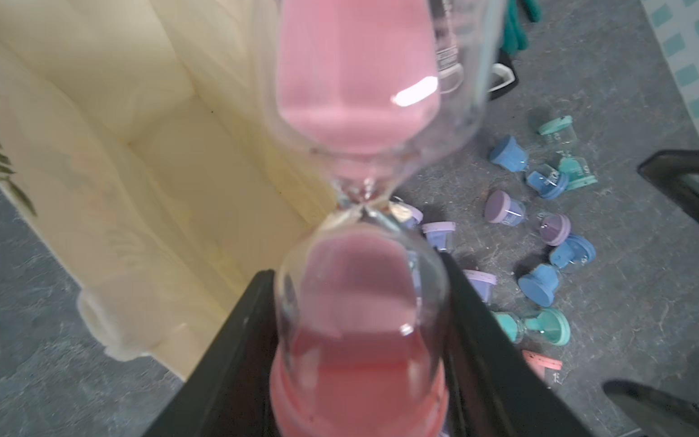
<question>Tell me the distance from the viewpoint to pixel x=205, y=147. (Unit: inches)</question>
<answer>14.2</answer>
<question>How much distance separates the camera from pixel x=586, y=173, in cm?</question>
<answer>49.7</answer>
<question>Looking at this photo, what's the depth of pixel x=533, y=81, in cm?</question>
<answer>51.1</answer>
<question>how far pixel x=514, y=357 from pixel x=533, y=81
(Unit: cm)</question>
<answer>57.8</answer>
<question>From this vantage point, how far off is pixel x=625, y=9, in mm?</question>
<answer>603</answer>
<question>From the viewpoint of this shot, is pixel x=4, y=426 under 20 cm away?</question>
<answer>No.</answer>
